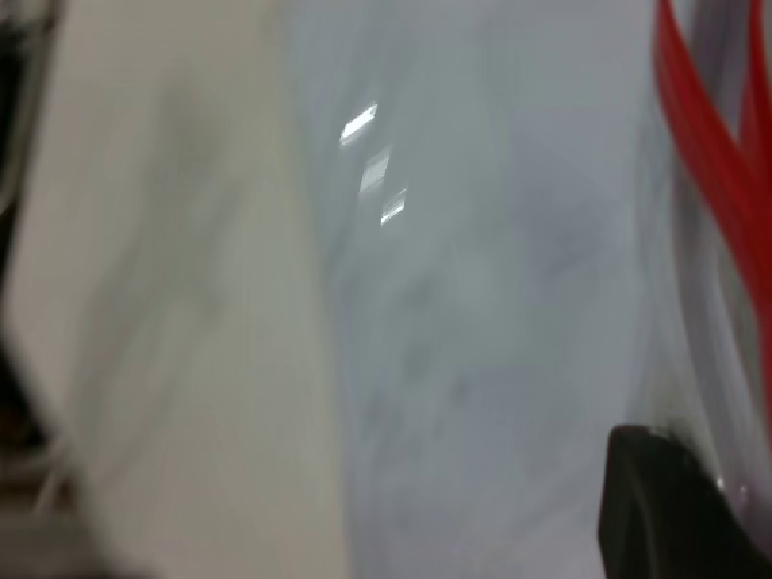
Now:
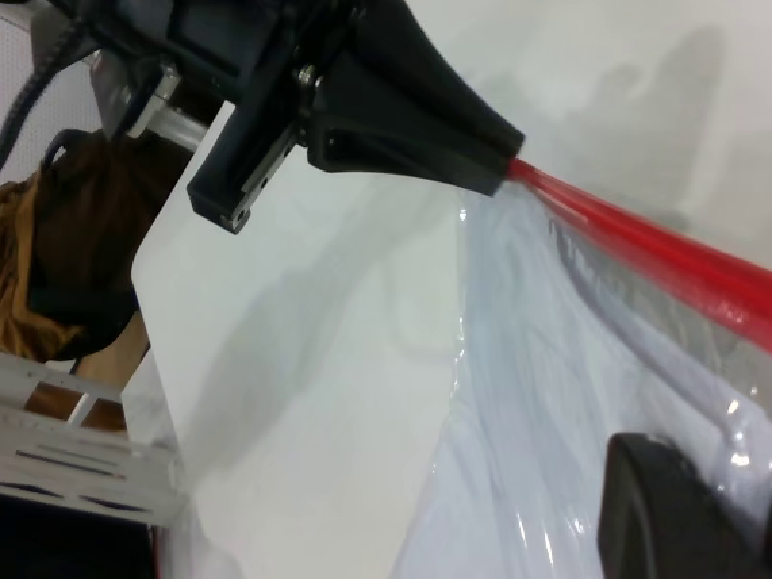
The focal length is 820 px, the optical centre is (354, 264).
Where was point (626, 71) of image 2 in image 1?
out of view
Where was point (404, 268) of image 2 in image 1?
[224, 178]
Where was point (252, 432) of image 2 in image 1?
[123, 433]
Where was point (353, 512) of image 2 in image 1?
[227, 478]
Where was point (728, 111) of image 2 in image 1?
out of view
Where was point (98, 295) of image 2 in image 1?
hidden
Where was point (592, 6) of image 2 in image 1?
out of view
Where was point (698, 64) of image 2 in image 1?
out of view
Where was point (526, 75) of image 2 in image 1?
out of view
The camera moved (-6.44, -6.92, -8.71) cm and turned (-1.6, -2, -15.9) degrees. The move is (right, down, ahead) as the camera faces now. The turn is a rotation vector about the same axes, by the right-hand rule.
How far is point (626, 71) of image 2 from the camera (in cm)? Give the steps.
In image 1: out of view, so can't triangulate
Depth ≈ 40.1 cm
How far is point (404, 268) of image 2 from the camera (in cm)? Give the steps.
In image 1: (224, 178)
Lens distortion: small
With the camera's turn undone = (224, 178) rotated by (1.6, 2, 15.9) degrees = (284, 127)
Disparity in y = 127 - 268 = -141 px
Pixels from centre = 127 - 264 = -137 px
Depth = (focal length · move down - pixels from centre · move ahead) / disparity = (820 · (-6.92) - (-137) · (-8.71)) / (-141) = (-5674.4 - 1193.27) / (-141) = -6867.67 / (-141) = 48.7 cm
